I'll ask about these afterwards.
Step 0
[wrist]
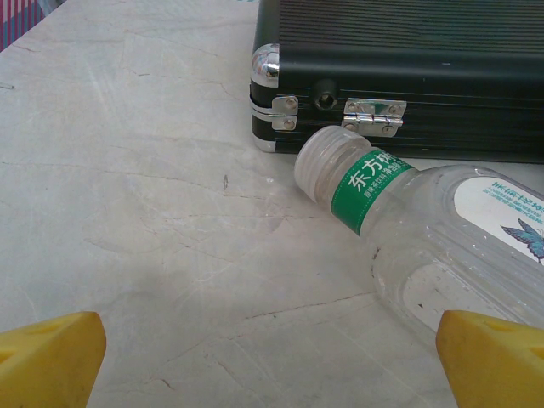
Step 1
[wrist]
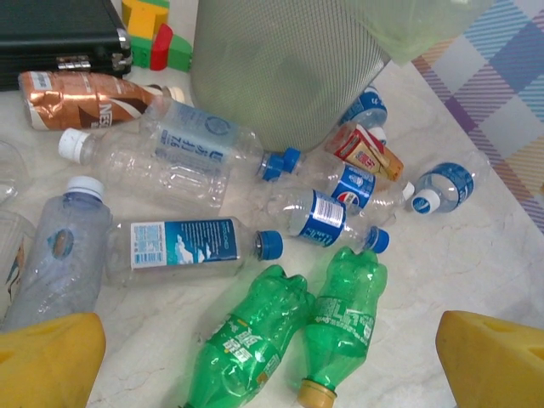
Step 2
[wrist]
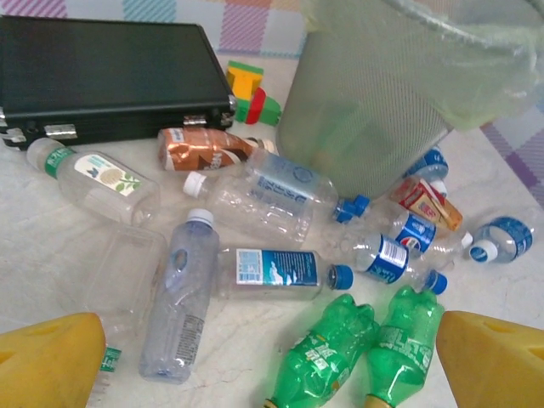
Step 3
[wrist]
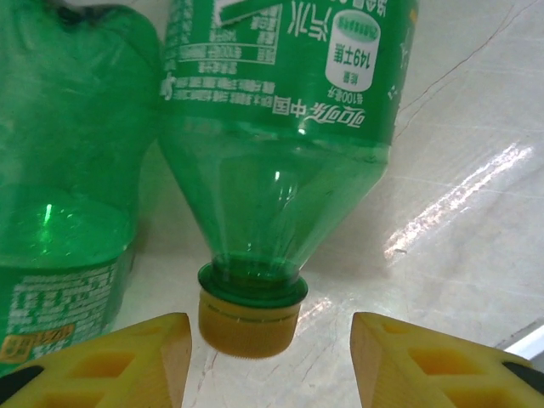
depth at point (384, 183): 12.1cm.
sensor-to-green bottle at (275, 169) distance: 6.9cm.
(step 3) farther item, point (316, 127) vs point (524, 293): Point (524, 293).
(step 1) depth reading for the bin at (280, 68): 31.7cm.
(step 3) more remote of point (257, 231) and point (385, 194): Point (385, 194).
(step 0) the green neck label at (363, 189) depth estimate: 14.5cm.
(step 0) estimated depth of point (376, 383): 13.2cm.
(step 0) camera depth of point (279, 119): 18.1cm.
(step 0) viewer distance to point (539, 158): 19.8cm.
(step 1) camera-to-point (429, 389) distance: 35.6cm.
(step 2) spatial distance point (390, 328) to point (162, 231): 28.9cm.
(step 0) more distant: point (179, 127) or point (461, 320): Point (179, 127).
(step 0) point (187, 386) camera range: 13.0cm.
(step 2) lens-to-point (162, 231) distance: 41.4cm.
